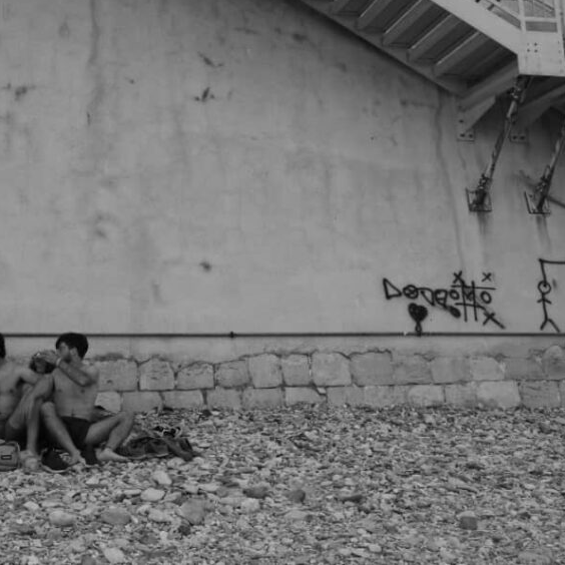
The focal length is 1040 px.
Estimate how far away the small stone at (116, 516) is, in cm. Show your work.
Edge pixels: (100, 516), (131, 516)
Real size ≈ 22.5 cm
Size in the image = 131 − 100 = 31 px
Distance from the camera = focal length × real size ÷ size in the image = 1040 × 22.5 ÷ 31 = 754.8 cm
